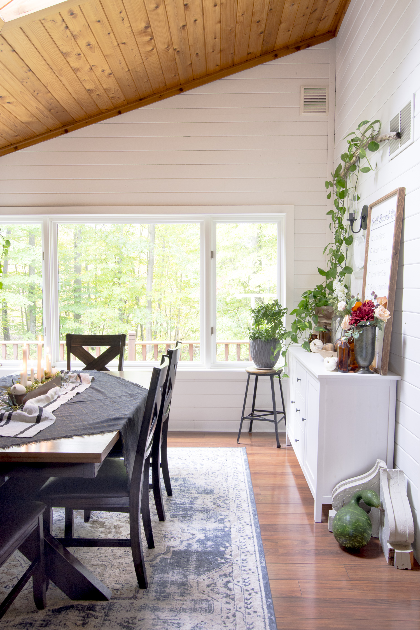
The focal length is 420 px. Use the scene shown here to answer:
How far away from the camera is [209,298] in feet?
13.0

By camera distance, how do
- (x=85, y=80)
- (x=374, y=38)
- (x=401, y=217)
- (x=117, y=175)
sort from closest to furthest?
(x=401, y=217) → (x=374, y=38) → (x=85, y=80) → (x=117, y=175)

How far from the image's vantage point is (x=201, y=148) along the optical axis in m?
3.79

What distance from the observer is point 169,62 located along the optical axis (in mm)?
3367

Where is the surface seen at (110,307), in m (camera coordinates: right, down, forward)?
(-0.95, -0.07, 4.01)

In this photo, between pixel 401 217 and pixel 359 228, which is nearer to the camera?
pixel 401 217

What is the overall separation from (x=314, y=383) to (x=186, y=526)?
1088mm

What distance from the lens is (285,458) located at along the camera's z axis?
328cm

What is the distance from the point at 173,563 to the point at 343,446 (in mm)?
1081

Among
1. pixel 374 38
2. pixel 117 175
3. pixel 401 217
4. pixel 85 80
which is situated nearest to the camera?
pixel 401 217

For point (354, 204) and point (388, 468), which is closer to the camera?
point (388, 468)

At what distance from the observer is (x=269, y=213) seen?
12.5ft

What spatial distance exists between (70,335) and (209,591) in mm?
2064

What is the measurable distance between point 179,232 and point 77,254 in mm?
993

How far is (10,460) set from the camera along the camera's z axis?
4.78 feet

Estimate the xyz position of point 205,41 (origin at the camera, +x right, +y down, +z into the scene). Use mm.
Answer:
(-38, -2112, 3240)

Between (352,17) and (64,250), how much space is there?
3.09m

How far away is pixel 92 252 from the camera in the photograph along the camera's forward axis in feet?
13.1

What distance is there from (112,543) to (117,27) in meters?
3.13

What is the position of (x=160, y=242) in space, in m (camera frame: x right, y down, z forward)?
(-0.47, -0.69, 3.97)

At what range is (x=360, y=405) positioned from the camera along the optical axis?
7.63 ft

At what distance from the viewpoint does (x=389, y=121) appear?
247 centimetres

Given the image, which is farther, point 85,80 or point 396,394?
point 85,80
